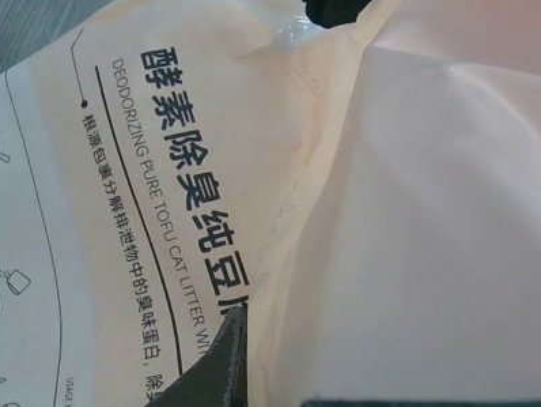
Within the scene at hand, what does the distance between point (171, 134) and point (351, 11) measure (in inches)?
3.58

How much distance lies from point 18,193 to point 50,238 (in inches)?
0.80

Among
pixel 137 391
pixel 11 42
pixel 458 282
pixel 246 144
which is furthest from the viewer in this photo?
pixel 11 42

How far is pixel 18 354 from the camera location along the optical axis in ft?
0.493

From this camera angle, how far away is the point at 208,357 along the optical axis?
0.102 m

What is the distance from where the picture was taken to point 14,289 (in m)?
0.158

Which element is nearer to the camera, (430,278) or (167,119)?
(430,278)

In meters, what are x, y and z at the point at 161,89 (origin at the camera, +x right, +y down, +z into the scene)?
(-0.033, -0.035, 0.167)

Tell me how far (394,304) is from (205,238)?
0.081 m

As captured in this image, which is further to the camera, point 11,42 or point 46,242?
point 11,42

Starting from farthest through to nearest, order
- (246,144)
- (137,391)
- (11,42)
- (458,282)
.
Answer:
(11,42) → (246,144) → (137,391) → (458,282)

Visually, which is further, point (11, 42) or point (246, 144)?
point (11, 42)

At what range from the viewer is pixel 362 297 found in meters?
0.079

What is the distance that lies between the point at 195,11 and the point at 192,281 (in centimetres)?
8.6

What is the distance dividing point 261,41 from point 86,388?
115 mm

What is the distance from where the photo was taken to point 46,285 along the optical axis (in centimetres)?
15.6

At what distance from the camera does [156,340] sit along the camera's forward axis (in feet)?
0.464

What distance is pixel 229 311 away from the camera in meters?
0.137

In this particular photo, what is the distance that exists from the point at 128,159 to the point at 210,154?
2.5 cm

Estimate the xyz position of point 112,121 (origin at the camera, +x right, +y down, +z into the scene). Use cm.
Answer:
(-4.8, -2.5, 16.5)

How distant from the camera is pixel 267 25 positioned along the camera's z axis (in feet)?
0.573

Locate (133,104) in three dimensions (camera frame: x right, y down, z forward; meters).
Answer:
(-0.042, -0.030, 0.166)

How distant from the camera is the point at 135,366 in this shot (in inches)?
5.51
